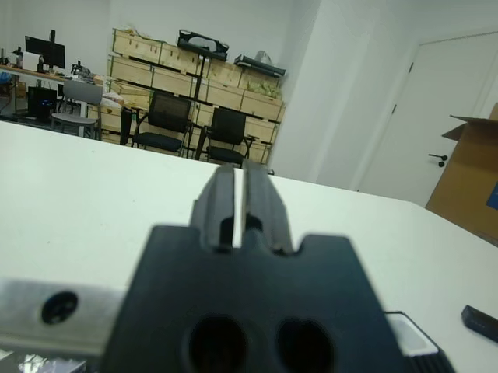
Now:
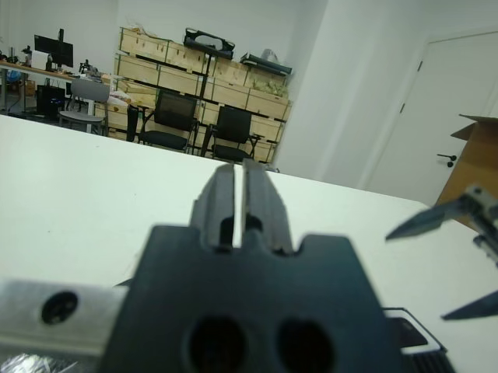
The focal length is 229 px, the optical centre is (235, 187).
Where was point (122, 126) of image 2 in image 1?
[116, 128]
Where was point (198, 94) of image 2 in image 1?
[192, 95]
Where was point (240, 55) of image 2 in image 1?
[234, 57]
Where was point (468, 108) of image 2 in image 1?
[457, 109]
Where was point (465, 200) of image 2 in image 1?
moved
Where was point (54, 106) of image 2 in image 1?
[45, 108]
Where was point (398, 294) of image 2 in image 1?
[395, 297]
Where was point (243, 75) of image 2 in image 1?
[238, 77]
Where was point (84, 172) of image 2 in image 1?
[81, 179]
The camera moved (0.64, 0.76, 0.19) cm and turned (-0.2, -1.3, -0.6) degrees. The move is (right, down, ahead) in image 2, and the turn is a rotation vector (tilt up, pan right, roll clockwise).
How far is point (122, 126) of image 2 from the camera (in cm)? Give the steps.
Match in image 1: (116, 128)
Lens distortion: small
Without the rotation = (116, 128) rotated by (0.2, 1.3, 0.6) degrees = (123, 127)
Parallax in x = 123 - 122 = 1 px, too small to triangulate
Depth by eye ~ 276.4 cm
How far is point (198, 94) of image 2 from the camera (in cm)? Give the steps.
Match in image 1: (192, 95)
Lens distortion: small
Without the rotation = (192, 95) rotated by (0.2, 1.3, 0.6) degrees = (198, 94)
Parallax in x = 198 - 198 = 0 px, too small to triangulate
Depth by eye ~ 284.3 cm
